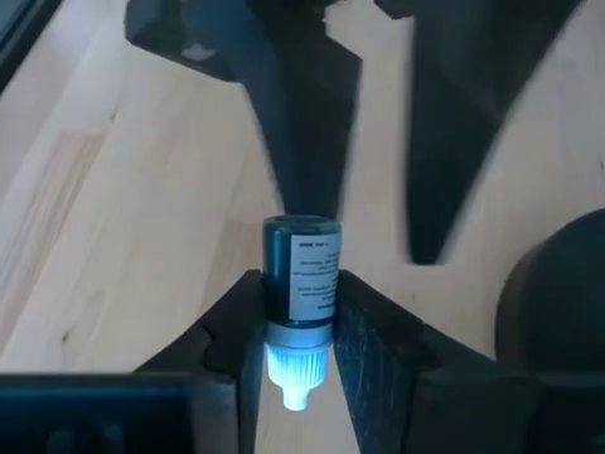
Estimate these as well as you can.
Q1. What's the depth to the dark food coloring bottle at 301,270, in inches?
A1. 3.7

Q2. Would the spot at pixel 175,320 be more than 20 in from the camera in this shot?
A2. no

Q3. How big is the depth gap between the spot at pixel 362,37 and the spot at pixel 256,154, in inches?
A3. 1.7

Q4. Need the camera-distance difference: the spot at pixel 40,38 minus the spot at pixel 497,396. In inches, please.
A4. 10.3

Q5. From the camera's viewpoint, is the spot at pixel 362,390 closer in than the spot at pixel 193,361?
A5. no

